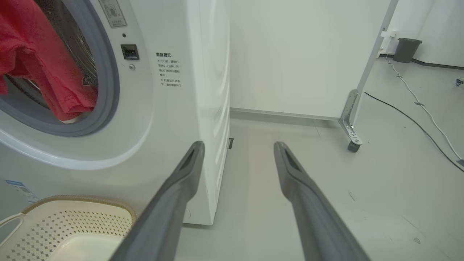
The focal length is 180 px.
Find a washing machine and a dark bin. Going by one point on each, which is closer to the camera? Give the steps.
Washing machine: at (147, 45), depth ≈ 22.3 cm
Dark bin: at (408, 44), depth ≈ 205.5 cm
Depths: 22.3 < 205.5
Closer to the camera: washing machine
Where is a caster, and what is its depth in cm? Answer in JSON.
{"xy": [353, 147], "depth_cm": 77.3}
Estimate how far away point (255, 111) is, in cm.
90.2
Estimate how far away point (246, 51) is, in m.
0.731
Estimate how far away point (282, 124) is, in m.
0.961
